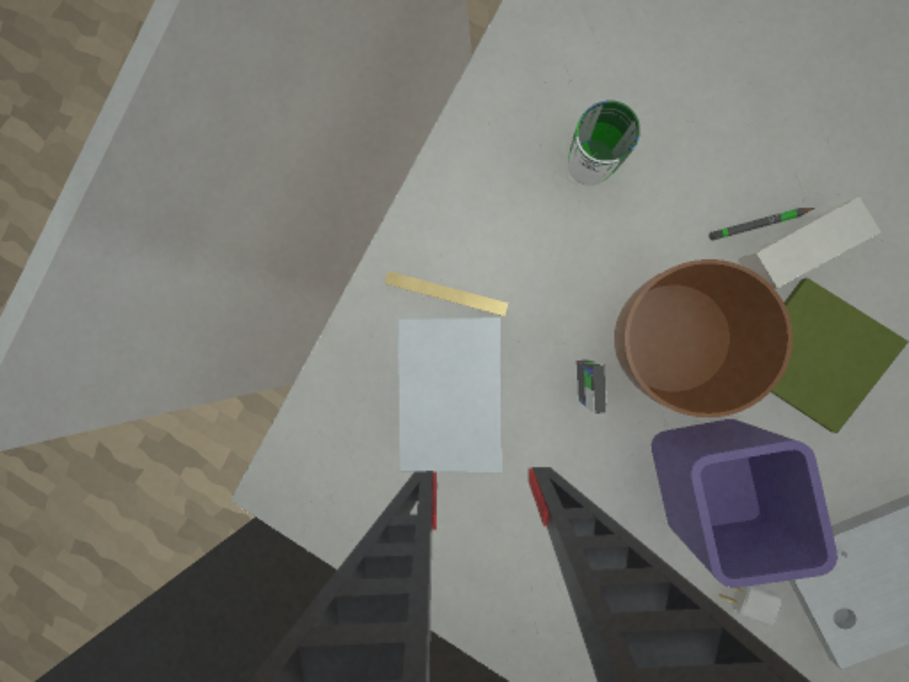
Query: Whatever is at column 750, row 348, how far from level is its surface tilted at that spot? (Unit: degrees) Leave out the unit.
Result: 80
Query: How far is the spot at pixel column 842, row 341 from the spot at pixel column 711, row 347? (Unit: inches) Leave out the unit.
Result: 5
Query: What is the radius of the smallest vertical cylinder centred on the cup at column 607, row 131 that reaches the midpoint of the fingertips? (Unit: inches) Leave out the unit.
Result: 10
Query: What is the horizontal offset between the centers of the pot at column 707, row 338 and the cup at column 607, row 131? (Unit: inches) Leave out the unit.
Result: 8
